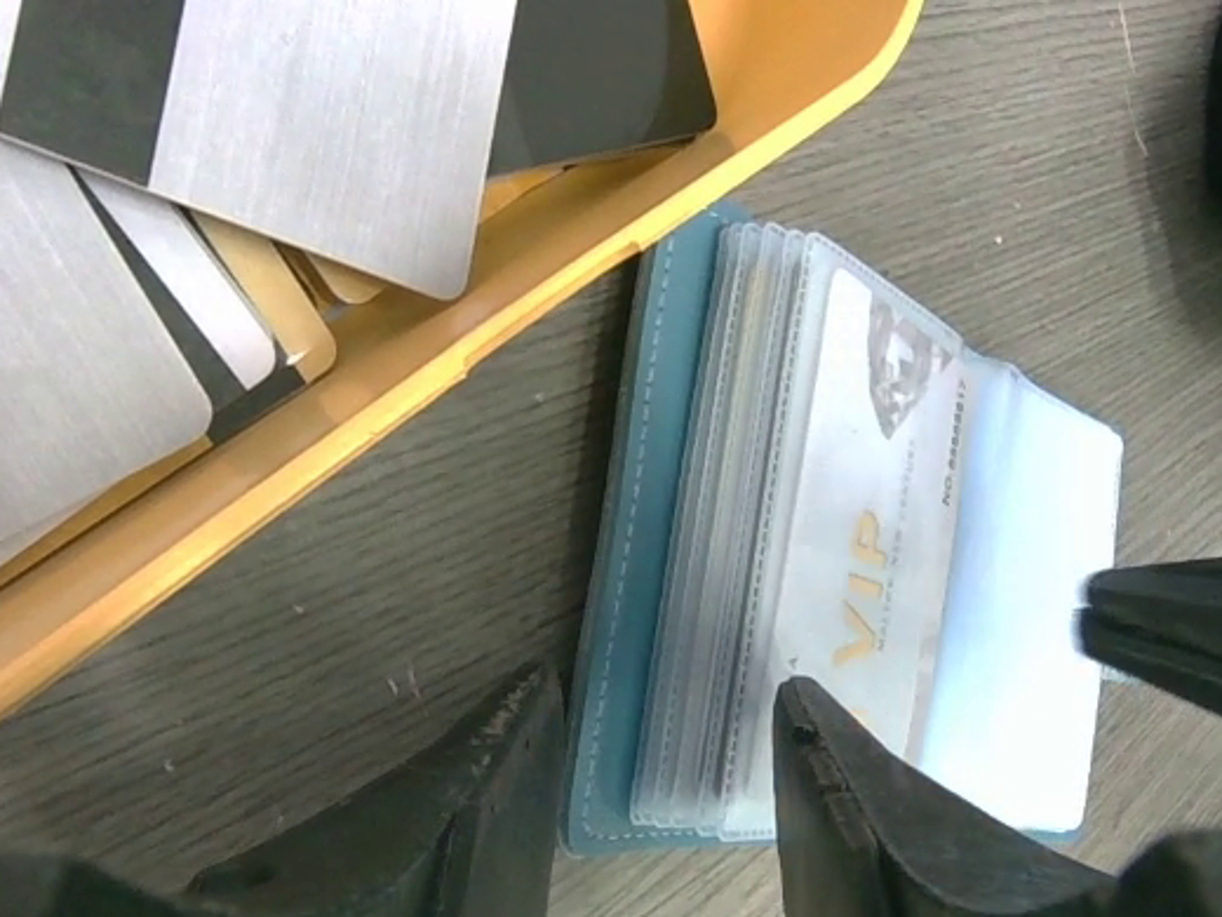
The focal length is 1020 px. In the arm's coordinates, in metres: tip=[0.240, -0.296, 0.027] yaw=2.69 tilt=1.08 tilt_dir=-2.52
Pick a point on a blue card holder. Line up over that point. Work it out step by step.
Blue card holder: pixel (675, 271)
Spot straight below the gripper: (639, 689)
Error right in the picture ≈ 0.005 m
Error up in the picture ≈ 0.063 m
Picture right, in the arm's axes = (cos(yaw), sin(yaw)) = (cos(2.69), sin(2.69)) = (-0.900, 0.436)
Picture up, in the arm's axes = (-sin(yaw), cos(yaw)) = (-0.436, -0.900)
Move = error right × picture right + error up × picture up = 0.005 × (-0.900, 0.436) + 0.063 × (-0.436, -0.900) = (-0.032, -0.055) m
Target = tip + move = (0.240, -0.296) + (-0.032, -0.055) = (0.208, -0.351) m
Distance to move = √((-0.032)² + (-0.055)²) = 0.064 m
Lined up to begin with (within 0.02 m)? 0.064 ≥ 0.02, so no
